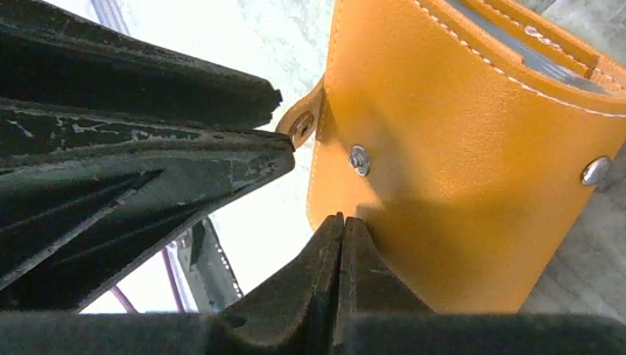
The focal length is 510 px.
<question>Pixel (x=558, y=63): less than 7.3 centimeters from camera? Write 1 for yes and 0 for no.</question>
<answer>0</answer>
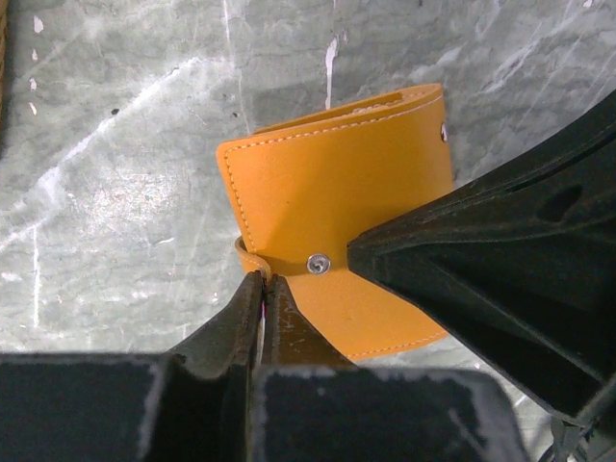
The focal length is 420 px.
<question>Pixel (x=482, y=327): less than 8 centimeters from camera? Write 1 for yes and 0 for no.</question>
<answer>0</answer>
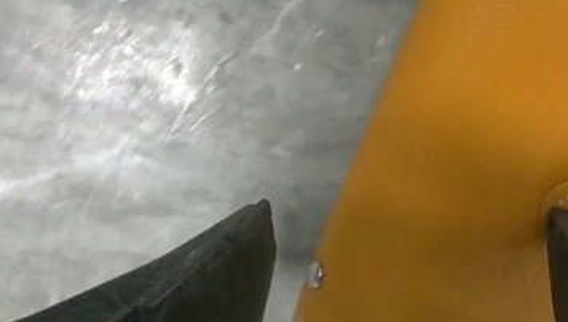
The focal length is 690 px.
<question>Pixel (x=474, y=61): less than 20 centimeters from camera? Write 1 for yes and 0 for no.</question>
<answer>1</answer>
